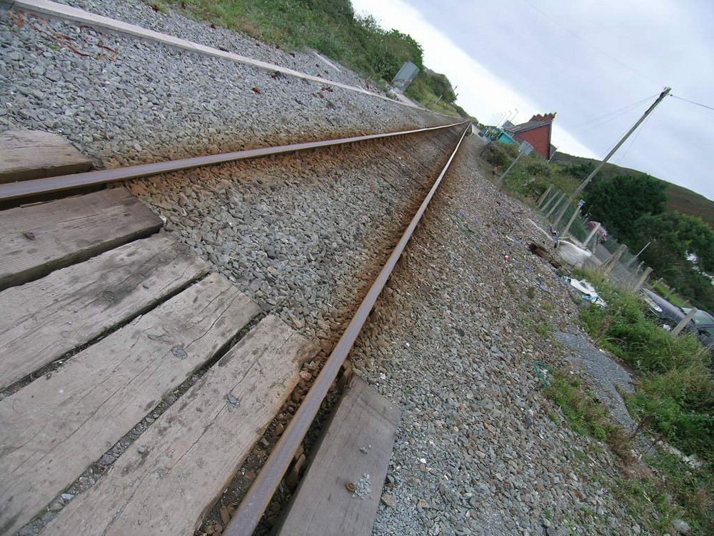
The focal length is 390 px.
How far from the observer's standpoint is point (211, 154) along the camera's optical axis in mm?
3689

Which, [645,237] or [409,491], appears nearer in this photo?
[409,491]

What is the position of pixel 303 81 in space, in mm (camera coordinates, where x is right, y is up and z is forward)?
(-1208, 4225, 8789)

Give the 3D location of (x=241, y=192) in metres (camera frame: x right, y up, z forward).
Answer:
(-1.04, 0.68, 3.49)

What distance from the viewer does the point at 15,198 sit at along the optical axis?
87.0 inches

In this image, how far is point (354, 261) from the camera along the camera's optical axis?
12.0ft

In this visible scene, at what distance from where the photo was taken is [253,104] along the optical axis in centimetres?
558

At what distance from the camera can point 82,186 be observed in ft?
8.47

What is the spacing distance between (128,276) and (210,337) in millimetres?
590

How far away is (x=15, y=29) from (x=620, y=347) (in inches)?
349

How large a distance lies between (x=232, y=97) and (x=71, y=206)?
138 inches

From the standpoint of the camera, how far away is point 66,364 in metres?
1.69

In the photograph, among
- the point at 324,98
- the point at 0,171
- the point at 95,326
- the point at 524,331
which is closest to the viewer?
the point at 95,326

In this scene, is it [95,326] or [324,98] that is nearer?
[95,326]

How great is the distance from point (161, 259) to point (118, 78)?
2.71m

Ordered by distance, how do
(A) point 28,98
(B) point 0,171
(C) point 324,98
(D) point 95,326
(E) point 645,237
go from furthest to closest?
(E) point 645,237 > (C) point 324,98 > (A) point 28,98 > (B) point 0,171 > (D) point 95,326

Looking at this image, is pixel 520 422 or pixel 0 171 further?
pixel 520 422

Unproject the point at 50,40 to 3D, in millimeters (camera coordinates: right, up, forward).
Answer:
(-3075, 2280, 3879)

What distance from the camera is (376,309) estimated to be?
126 inches

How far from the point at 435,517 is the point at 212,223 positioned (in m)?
2.44

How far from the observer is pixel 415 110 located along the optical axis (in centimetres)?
2058

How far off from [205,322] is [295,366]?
0.59 m

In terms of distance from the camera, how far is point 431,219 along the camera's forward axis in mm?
6016
